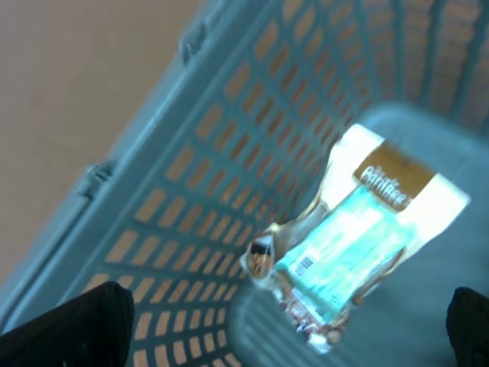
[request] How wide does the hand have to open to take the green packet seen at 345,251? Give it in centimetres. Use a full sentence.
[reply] Width-wise, the green packet seen at 345,251 comes in at 7.6 centimetres.
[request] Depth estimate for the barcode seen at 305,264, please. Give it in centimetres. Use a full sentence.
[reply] The barcode seen at 305,264 sits 33.7 centimetres from the camera.
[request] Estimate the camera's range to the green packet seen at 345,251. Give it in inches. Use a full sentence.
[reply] The green packet seen at 345,251 appears at a camera distance of 13.0 inches.
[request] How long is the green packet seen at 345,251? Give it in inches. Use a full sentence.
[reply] Measured end to end, the green packet seen at 345,251 is approximately 5.0 inches.
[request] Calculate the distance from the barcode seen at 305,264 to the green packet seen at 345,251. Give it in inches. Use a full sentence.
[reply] As the crow flies, the barcode seen at 305,264 to the green packet seen at 345,251 is 1.7 inches.
